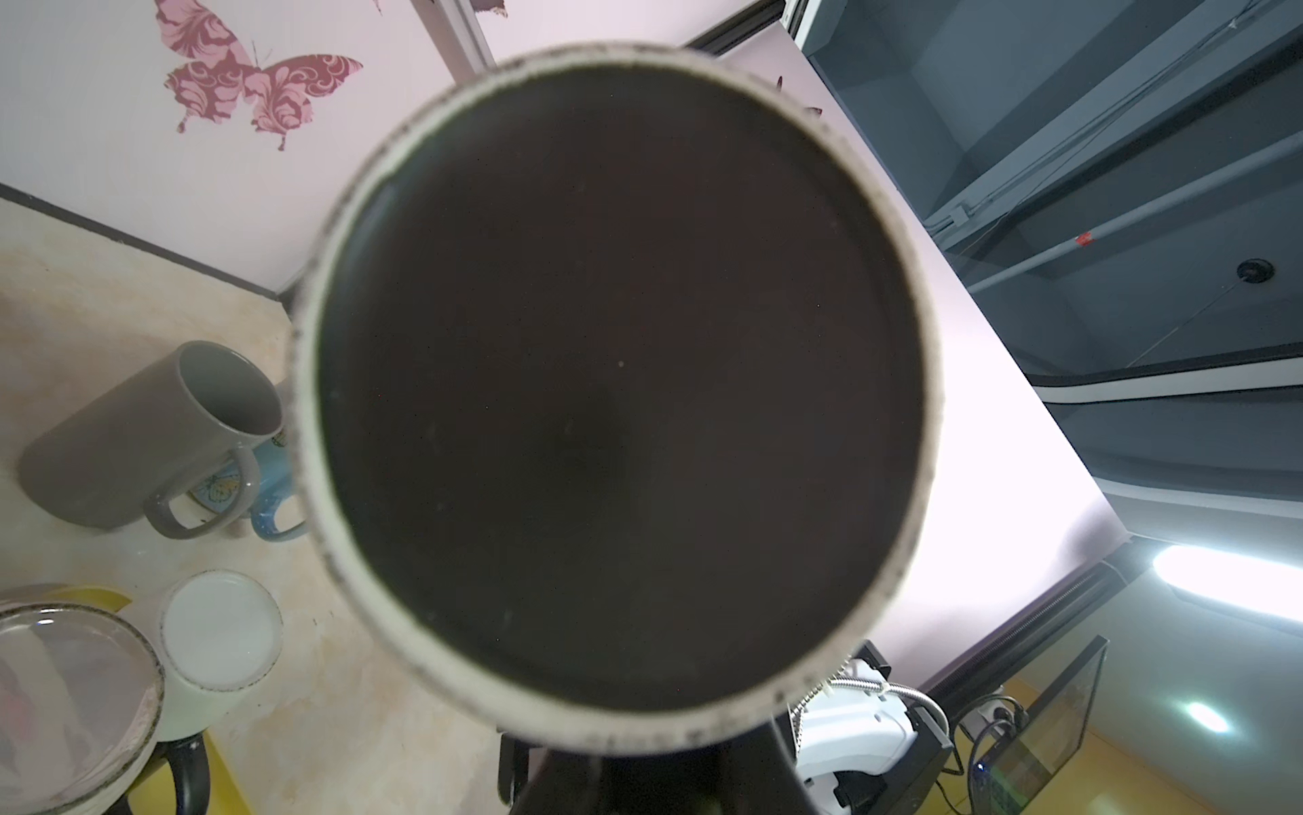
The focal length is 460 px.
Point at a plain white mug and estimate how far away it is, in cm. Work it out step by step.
Pixel: (210, 623)
Edge pixels: (188, 578), (228, 709)
Apparent span = sqrt((228 - 188)^2 + (709 - 578)^2) = 137 px
Physical span ≈ 6.8 cm
Distance from the camera = focal length * physical span / apparent span = 460 * 6.8 / 137 = 22.8 cm
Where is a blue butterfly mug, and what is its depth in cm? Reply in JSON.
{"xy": [214, 494], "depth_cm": 38.9}
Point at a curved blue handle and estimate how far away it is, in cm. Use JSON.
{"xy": [273, 496], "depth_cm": 41.2}
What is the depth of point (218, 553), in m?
0.383
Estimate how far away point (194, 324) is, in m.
0.493
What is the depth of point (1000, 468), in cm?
74.7
